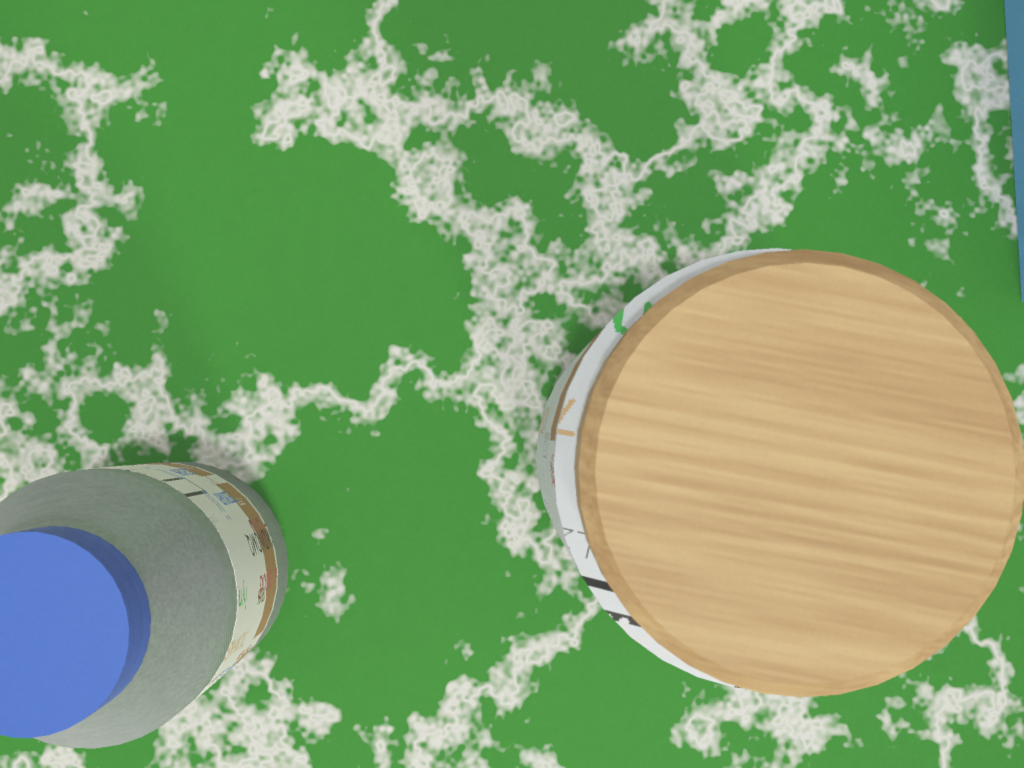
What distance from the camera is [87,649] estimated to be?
0.679 ft

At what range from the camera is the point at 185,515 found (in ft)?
0.78

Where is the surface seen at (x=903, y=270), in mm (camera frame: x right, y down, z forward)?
(86, -25, 310)

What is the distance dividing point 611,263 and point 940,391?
13.6cm

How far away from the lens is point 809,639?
0.18m

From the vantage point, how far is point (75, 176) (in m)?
0.31

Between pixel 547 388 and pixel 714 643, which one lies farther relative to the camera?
pixel 547 388

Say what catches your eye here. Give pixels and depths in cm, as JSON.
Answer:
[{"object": "jar", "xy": [785, 471], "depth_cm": 18.0}]

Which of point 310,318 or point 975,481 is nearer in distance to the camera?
point 975,481

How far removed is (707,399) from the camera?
0.591 feet

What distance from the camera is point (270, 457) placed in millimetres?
308

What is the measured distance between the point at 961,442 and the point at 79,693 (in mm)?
129

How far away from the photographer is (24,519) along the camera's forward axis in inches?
8.90

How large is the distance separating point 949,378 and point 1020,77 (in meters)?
0.15

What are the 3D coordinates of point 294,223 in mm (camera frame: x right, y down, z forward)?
(-48, -35, 310)

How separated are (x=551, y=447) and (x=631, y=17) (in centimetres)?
13.3

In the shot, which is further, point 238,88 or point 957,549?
point 238,88

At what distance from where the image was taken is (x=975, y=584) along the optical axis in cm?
18.0
